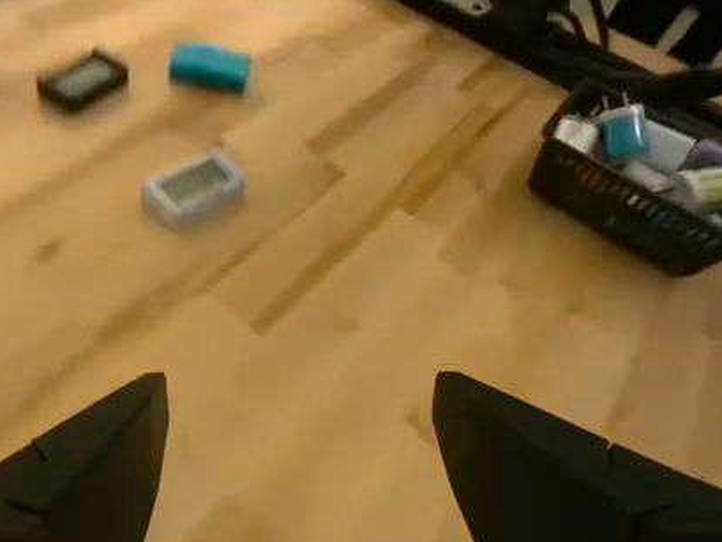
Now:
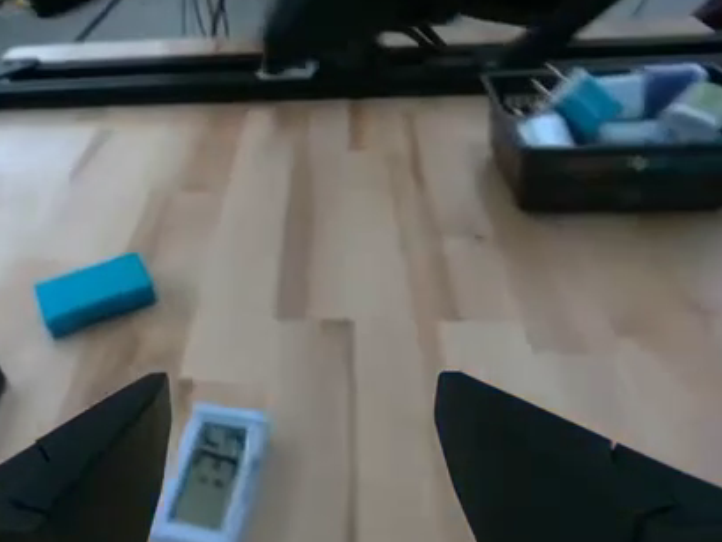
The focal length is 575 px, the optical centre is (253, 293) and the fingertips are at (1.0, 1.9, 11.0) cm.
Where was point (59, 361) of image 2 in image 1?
[162, 90]
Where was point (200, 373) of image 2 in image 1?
[233, 143]
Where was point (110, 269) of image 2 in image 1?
[228, 58]
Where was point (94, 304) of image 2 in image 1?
[203, 71]
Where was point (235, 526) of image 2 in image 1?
[189, 210]
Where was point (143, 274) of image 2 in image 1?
[245, 72]
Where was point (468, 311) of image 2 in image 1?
[423, 214]
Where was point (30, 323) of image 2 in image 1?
[161, 61]
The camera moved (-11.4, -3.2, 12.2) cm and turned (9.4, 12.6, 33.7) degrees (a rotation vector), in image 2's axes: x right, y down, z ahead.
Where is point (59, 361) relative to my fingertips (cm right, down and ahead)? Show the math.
In image 1: (162, 90)
Lens distortion: small
With the camera's turn undone = (162, 90) rotated by (-9.4, -12.6, -33.7) degrees = (-39, 299)
Disparity in x = -39 − 59 = -98 px
Pixels from centre = -39 − 253 = -292 px
Depth = (focal length × move right − pixels from centre × move ahead) ÷ disparity = (575 × (-11.4) − (-292) × 12.2) ÷ (-98) = (-6555 − (-3562.4)) ÷ (-98) = -2992.6 ÷ (-98) = 30.5 cm
Right of the camera = (x − centre x) × depth ÷ focal length = (59 − 253) × 30.5 ÷ 575 = -10.3 cm
Down from the camera = (y − centre y) × depth ÷ focal length = (361 − 293) × 30.5 ÷ 575 = 3.6 cm
Offset = (right, down, depth) − fingertips = (-10.3, 3.6, 30.5) − (1.0, 1.9, 11.0) = (-11.3, 1.7, 19.5) cm
Between the fingers? no
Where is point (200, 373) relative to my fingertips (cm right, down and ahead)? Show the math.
In image 1: (233, 143)
Lens distortion: small
With the camera's turn undone = (233, 143) rotated by (-9.4, -12.6, -33.7) degrees = (57, 305)
Disparity in x = 57 − 200 = -143 px
Pixels from centre = 57 − 253 = -196 px
Depth = (focal length × move right − pixels from centre × move ahead) ÷ disparity = (575 × (-11.4) − (-196) × 12.2) ÷ (-143) = (-6555 − (-2391.2)) ÷ (-143) = -4163.8 ÷ (-143) = 29.1 cm
Right of the camera = (x − centre x) × depth ÷ focal length = (200 − 253) × 29.1 ÷ 575 = -2.7 cm
Down from the camera = (y − centre y) × depth ÷ focal length = (373 − 293) × 29.1 ÷ 575 = 4.0 cm
Offset = (right, down, depth) − fingertips = (-2.7, 4.0, 29.1) − (1.0, 1.9, 11.0) = (-3.7, 2.1, 18.1) cm
Between the fingers? no
